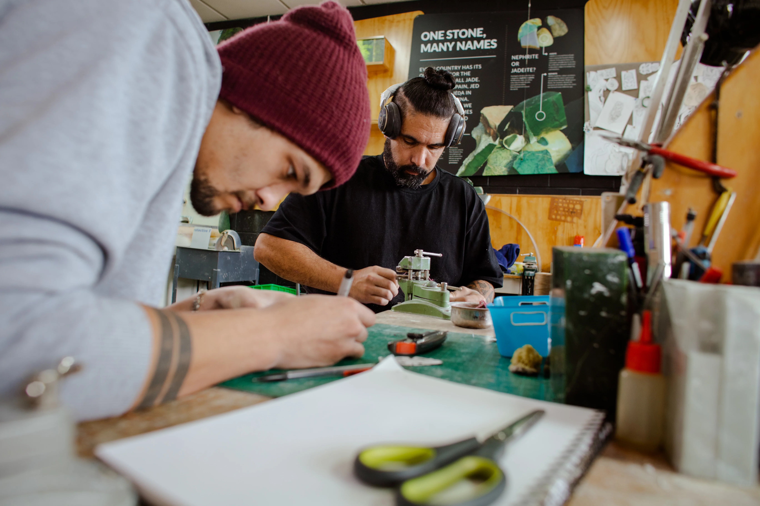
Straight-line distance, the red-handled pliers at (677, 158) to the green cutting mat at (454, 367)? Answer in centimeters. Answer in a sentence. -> A string stretched from the red-handled pliers at (677, 158) to the green cutting mat at (454, 367) would measure 37 cm.
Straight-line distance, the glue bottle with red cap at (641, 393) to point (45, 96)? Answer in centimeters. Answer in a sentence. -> A string stretched from the glue bottle with red cap at (641, 393) to point (45, 96) would measure 58 cm.
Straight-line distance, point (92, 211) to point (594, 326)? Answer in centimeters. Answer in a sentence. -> A string stretched from point (92, 211) to point (594, 326) would measure 48 cm.
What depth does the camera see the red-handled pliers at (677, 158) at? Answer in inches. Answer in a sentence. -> The range from the camera to the red-handled pliers at (677, 158) is 21 in.
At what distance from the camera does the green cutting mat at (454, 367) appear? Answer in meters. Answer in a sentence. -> The camera is separated from the green cutting mat at (454, 367) by 0.68 m.
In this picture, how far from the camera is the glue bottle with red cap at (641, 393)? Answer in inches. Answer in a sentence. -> The estimated depth of the glue bottle with red cap at (641, 393) from the camera is 18 in.
